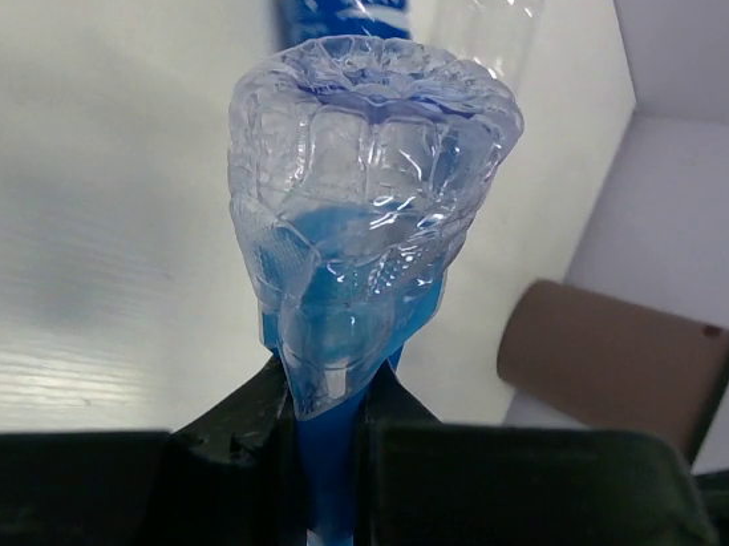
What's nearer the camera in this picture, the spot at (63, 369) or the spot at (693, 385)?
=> the spot at (63, 369)
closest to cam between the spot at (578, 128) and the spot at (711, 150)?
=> the spot at (578, 128)
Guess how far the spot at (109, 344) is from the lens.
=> 26.4 cm
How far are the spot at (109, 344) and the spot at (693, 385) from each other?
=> 56.5 cm
